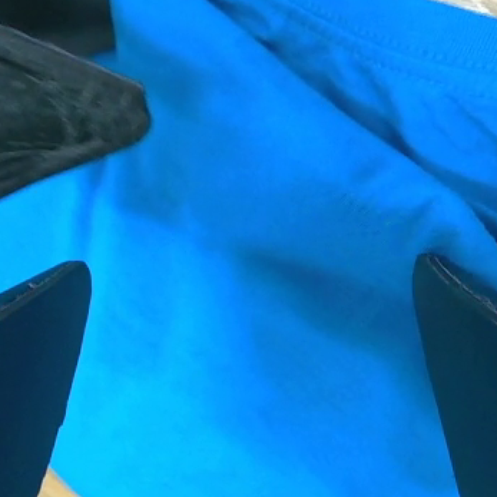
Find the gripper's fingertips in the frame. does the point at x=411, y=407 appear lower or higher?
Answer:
lower
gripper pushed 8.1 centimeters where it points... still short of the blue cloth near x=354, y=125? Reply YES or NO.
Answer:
NO
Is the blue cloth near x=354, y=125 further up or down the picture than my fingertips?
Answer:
up
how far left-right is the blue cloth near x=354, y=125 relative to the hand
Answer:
right by 2.9 centimeters
